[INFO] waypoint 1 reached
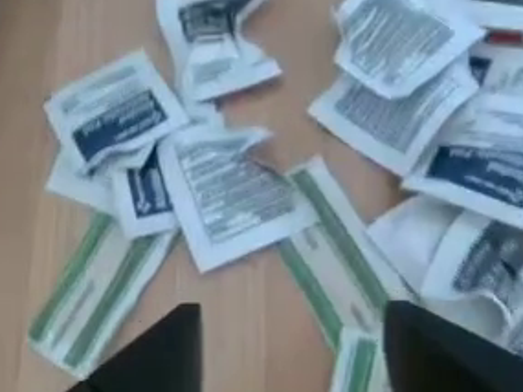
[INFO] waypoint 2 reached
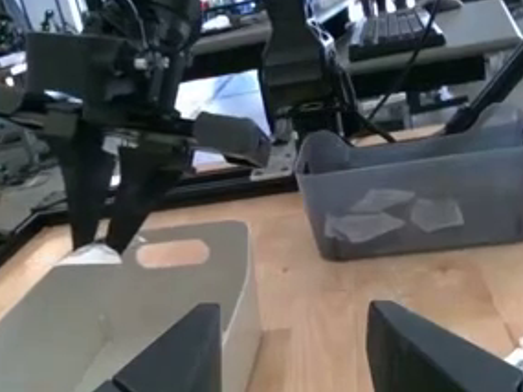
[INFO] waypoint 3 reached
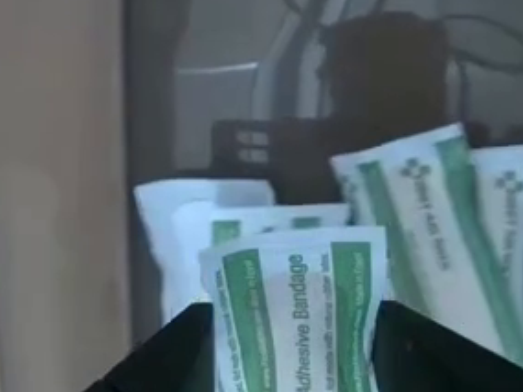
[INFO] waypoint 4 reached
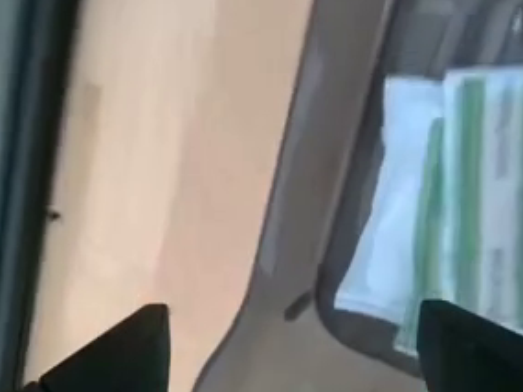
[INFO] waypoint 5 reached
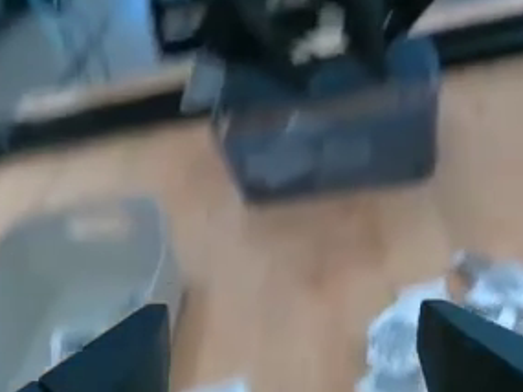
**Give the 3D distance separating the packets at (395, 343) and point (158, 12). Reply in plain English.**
Just about 25.6 cm.

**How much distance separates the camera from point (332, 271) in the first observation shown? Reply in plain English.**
Its depth is about 21.4 cm.

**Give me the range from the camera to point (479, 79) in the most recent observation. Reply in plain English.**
It's 62.4 cm away.

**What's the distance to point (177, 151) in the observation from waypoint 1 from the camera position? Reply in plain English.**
The depth is 22.9 cm.

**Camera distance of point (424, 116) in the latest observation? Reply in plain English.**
The camera is 48.0 cm from point (424, 116) in the latest observation.

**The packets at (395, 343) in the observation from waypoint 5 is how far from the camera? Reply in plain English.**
The packets at (395, 343) in the observation from waypoint 5 sits about 37.5 cm away.

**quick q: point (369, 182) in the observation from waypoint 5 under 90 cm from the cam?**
Yep

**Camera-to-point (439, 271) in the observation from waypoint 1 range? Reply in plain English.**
I'd estimate 20.8 cm.

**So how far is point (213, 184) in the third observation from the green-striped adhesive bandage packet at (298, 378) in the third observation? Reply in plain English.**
6.2 cm or so.

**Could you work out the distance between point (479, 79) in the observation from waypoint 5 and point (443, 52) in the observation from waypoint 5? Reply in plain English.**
Just about 5.8 cm.

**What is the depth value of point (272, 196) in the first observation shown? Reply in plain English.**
The camera is 22.4 cm from point (272, 196) in the first observation shown.

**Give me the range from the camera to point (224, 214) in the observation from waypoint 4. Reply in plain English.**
Approximately 25.0 cm.

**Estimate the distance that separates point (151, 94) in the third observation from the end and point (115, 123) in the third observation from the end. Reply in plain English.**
Around 1.3 cm, point to point.

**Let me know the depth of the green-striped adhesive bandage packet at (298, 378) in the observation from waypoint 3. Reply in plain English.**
The depth is 10.3 cm.

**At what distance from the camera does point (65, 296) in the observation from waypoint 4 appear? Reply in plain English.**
I'd say 30.4 cm.

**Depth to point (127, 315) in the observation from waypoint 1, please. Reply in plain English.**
Around 21.6 cm.

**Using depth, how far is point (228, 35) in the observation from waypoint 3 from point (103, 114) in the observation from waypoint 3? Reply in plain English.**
Looks like 4.0 cm.

